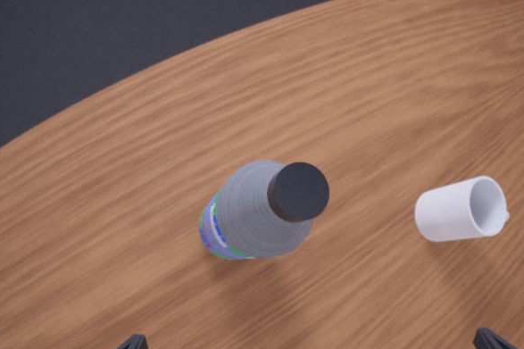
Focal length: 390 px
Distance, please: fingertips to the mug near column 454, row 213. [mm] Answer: Approximately 338 millimetres.
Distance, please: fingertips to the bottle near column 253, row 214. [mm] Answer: Approximately 124 millimetres.
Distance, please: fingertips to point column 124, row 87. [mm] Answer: Approximately 361 millimetres.
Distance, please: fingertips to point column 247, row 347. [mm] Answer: Approximately 293 millimetres.
